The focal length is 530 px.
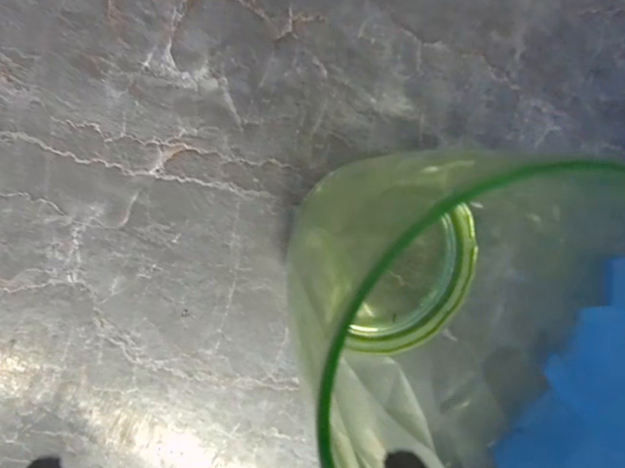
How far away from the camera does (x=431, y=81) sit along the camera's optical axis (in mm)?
183

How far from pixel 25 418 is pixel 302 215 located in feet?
0.384

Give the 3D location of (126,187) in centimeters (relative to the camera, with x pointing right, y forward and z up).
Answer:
(-6.1, 16.8, 1.4)

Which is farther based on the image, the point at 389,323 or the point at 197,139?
the point at 389,323

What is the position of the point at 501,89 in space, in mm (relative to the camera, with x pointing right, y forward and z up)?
(61, 190, 46)

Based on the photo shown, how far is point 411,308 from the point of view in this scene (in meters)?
0.197

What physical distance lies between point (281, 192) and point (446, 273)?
6.3 cm

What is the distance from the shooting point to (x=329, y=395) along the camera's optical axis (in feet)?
0.315

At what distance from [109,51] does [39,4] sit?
0.025 meters

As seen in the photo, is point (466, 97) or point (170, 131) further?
point (466, 97)

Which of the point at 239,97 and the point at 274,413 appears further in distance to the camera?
the point at 274,413

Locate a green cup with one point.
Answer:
[538, 375]

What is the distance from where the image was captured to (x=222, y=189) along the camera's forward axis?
6.91 inches

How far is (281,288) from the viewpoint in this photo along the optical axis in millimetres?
188

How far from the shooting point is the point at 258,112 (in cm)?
17.2

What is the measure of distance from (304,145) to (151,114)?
51 millimetres

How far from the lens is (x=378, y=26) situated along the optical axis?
0.175 meters

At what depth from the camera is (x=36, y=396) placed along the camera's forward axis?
177mm
